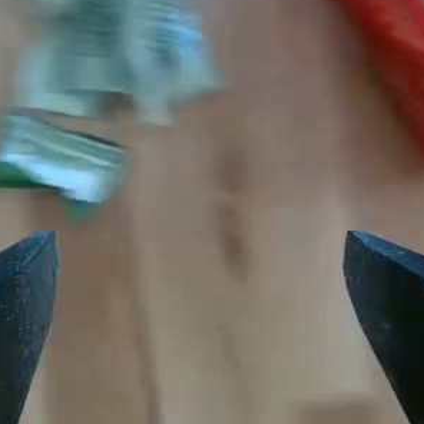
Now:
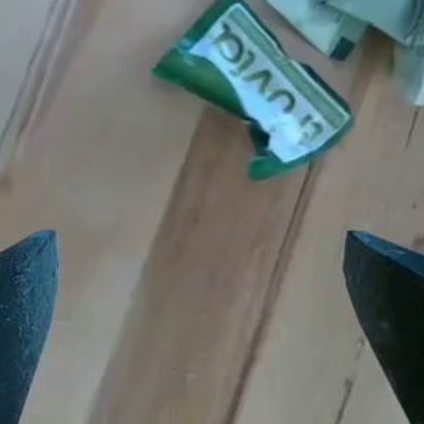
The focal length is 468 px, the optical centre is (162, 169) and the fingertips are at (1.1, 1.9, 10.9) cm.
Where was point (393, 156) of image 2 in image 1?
[174, 163]
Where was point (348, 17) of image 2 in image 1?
[87, 92]
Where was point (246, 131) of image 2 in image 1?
[62, 194]
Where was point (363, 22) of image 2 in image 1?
[97, 91]
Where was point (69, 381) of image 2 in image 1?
out of view
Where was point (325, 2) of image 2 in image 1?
[68, 89]
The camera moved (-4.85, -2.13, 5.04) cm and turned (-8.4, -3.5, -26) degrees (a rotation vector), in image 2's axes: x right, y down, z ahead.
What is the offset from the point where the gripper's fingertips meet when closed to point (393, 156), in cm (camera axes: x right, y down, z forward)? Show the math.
Match in image 1: (174, 163)
Lens distortion: small
With the camera's turn undone = (174, 163) rotated by (8.4, 3.5, 26) degrees = (219, 108)
Shift in x = 219 - 393 = -174 px
Pixels from centre = 219 - 162 = 57 px
Depth = (focal length * move right - pixels from centre * move ahead) / shift = (468 * (-4.85) - 57 * 5.04) / (-174) = (-2269.8 - 287.28) / (-174) = -2557.08 / (-174) = 14.7 cm
Right of the camera = (x - centre x) * depth / focal length = (393 - 162) * 14.7 / 468 = 7.3 cm
Down from the camera = (y - centre y) * depth / focal length = (156 - 169) * 14.7 / 468 = -0.4 cm
Offset = (right, down, depth) - fingertips = (7.3, -0.4, 14.7) - (1.1, 1.9, 10.9) = (6.2, -2.3, 3.8) cm
Would the fingertips close on that exact spot? no
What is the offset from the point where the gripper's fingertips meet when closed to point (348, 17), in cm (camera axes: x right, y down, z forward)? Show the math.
Match in image 1: (87, 92)
Lens distortion: small
With the camera's turn undone = (87, 92) rotated by (8.4, 3.5, 26) degrees = (171, 2)
Shift in x = 171 - 348 = -177 px
Pixels from centre = 171 - 162 = 9 px
Depth = (focal length * move right - pixels from centre * move ahead) / shift = (468 * (-4.85) - 9 * 5.04) / (-177) = (-2269.8 - 45.36) / (-177) = -2315.16 / (-177) = 13.1 cm
Right of the camera = (x - centre x) * depth / focal length = (348 - 162) * 13.1 / 468 = 5.2 cm
Down from the camera = (y - centre y) * depth / focal length = (17 - 169) * 13.1 / 468 = -4.3 cm
Offset = (right, down, depth) - fingertips = (5.2, -4.3, 13.1) - (1.1, 1.9, 10.9) = (4.1, -6.2, 2.2) cm
Would the fingertips close on that exact spot? no
